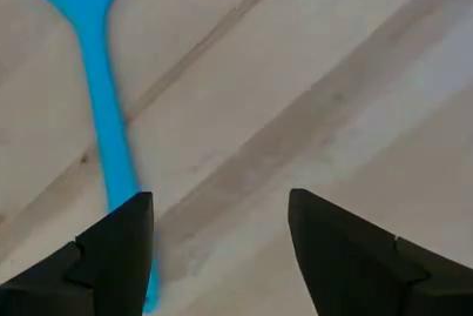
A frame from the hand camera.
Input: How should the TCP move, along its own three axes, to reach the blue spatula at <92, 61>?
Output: Left by 4.4 centimetres, up by 3.3 centimetres, forward by 4.8 centimetres.
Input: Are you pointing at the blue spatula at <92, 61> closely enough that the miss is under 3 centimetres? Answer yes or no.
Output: No.
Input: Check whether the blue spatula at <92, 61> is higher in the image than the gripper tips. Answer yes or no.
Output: Yes.
